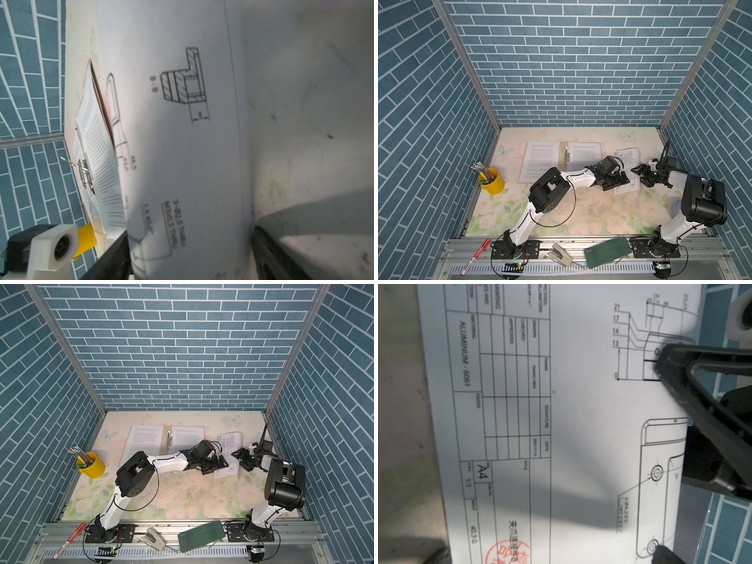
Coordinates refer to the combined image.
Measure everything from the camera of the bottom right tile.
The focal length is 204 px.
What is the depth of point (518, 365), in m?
0.09
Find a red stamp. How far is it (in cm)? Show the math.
Position in the image: (508, 560)
Edge pixels: (485, 560), (529, 560)
Apparent size = 529 − 485 = 44 px
Physical size ≈ 2.1 cm
Depth = focal length × physical size / apparent size = 204 × 2.1 / 44 = 9.7 cm
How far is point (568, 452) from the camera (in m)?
0.10
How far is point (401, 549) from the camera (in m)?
0.08
